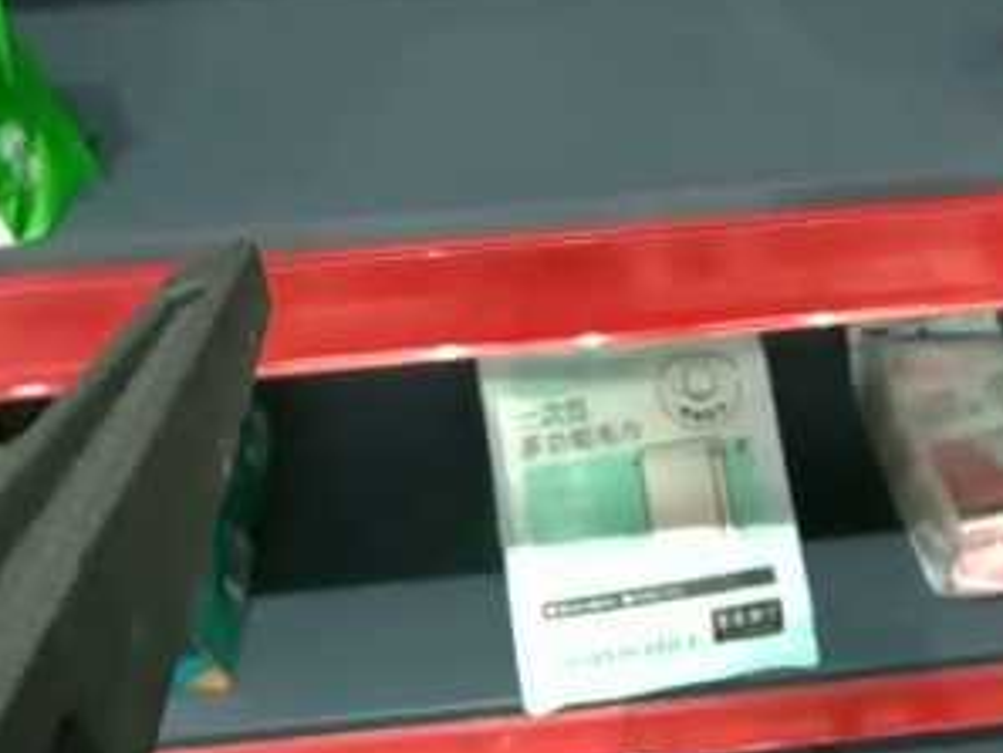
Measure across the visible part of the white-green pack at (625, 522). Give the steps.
Real span ≈ 17.2 cm
Edges: (500, 540), (788, 501)
Span in the image = sqrt((788 - 500)^2 + (540 - 501)^2) = 291 px
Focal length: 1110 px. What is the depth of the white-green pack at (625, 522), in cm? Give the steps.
Depth = focal length * real span / span in the image = 1110 * 17.2 / 291 = 65.6 cm
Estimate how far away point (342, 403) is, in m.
0.799
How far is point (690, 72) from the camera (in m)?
0.388
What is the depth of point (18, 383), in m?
0.347
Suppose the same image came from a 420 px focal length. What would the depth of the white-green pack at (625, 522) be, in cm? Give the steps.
Depth = focal length * real span / span in the image = 420 * 17.2 / 291 = 24.8 cm
